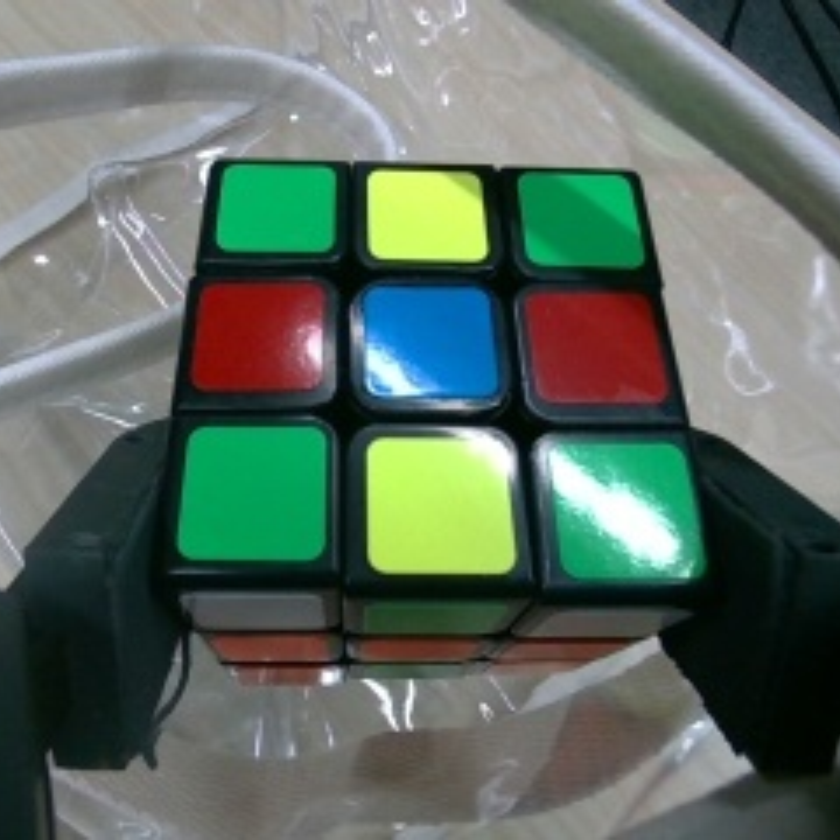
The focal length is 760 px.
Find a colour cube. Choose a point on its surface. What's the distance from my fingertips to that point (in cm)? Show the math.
Where the fingertips would meet: pixel (408, 463), depth ~ 11.2 cm
Colour cube: pixel (435, 512), depth ~ 7.6 cm
Forward = object depth - fingertip depth = 7.6 - 11.2 = -3.6 cm
Right of the fingertips ~ 0.0 cm
Down from the fingertips ~ 0.3 cm
Distance = sqrt(forward**2 + right**2 + down**2) = sqrt((-3.6)**2 + 0.0**2 + 0.3**2) = 3.6 cm
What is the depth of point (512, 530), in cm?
7.6
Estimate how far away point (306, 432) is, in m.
0.080
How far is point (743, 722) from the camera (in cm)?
7.4
